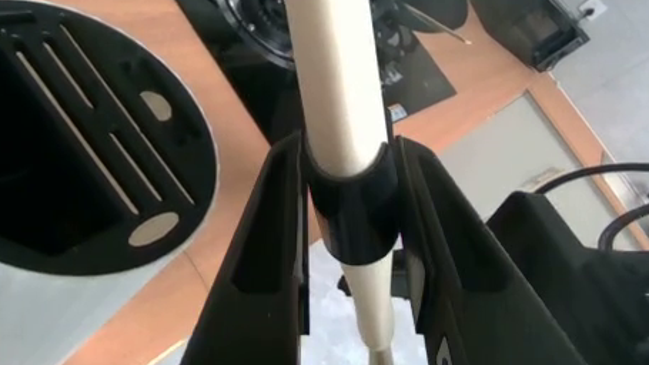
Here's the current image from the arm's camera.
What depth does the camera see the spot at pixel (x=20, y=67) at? Roughly 19.0 cm.
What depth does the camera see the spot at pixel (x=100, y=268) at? Roughly 17.4 cm.
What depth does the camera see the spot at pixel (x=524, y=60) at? Roughly 144.2 cm.
